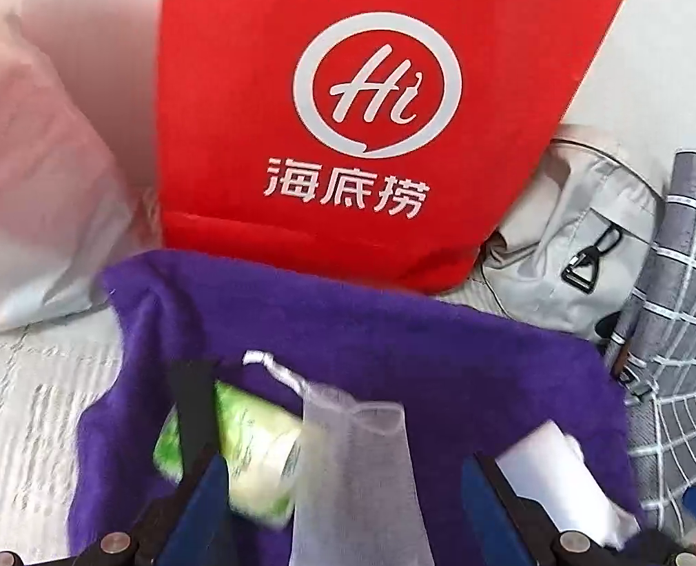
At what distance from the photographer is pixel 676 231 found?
243 mm

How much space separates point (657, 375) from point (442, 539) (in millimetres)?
234

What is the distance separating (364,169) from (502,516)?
0.20m

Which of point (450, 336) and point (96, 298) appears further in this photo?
point (450, 336)

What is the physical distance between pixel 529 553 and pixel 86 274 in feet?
0.85

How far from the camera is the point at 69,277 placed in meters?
0.21

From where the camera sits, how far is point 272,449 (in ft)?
0.63

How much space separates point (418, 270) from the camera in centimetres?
30.1

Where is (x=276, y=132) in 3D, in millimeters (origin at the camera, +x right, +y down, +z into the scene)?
(-37, -81, 215)

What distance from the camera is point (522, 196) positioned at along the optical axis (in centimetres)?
31.5

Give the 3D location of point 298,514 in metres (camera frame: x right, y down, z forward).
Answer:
(-0.023, 0.105, 0.172)

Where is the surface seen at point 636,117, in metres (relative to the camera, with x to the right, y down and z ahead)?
(0.298, -0.188, 0.347)

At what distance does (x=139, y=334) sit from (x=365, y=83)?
0.571ft

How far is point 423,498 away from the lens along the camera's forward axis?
0.22m

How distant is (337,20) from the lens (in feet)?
0.56

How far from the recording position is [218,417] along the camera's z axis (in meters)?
0.20

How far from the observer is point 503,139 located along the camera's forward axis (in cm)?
22.8

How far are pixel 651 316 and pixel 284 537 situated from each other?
0.29 meters

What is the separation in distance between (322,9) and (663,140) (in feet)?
1.38

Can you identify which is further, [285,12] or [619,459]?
[619,459]

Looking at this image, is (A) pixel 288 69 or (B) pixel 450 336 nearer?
(A) pixel 288 69
